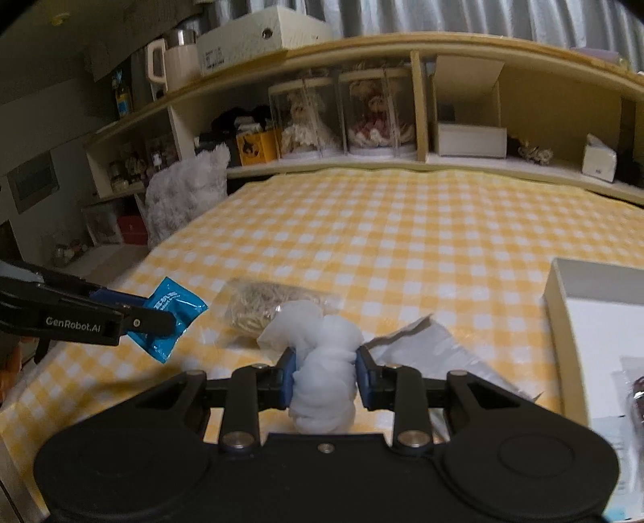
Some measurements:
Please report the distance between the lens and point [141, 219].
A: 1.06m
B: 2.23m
A
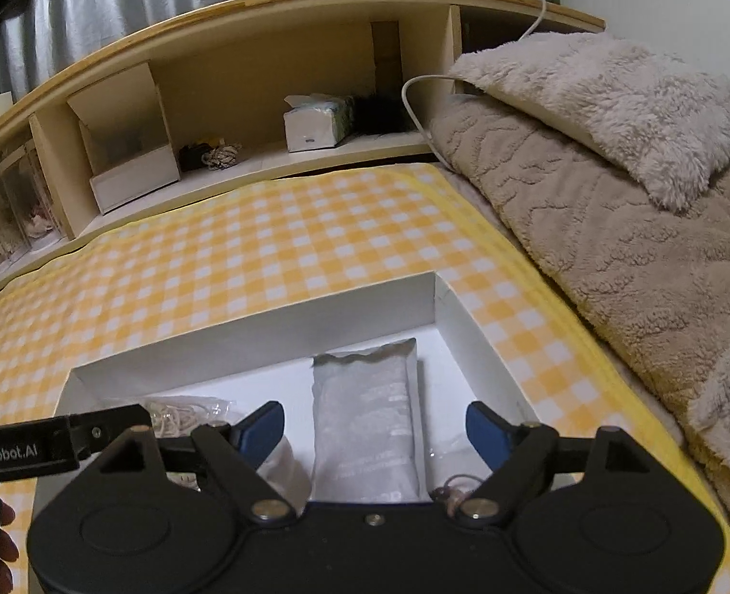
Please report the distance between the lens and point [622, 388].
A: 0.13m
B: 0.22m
B
